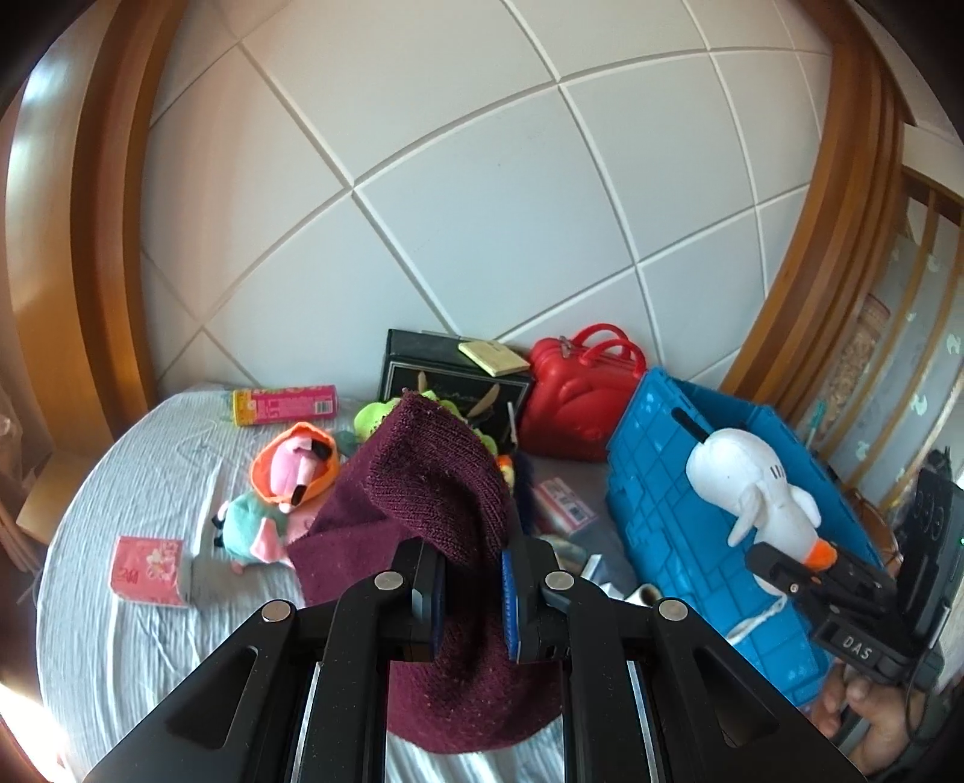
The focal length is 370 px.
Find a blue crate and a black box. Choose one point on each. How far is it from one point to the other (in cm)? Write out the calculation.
Blue crate: at (674, 536), depth ~ 46.7 cm
Black box: at (453, 376), depth ~ 66.0 cm
Offset across the image ~ 41.1 cm
Depth offset = 66.0 - 46.7 = 19.3 cm
Straight-line distance = sqrt(offset across the image**2 + depth offset**2) = sqrt(41.1**2 + 19.3**2) = 45.4 cm
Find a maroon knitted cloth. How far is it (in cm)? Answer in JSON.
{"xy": [423, 477], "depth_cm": 10.0}
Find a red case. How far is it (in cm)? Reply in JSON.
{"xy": [584, 387], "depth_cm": 68.9}
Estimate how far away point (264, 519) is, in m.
0.409
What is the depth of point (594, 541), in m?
0.643
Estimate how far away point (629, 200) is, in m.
0.627
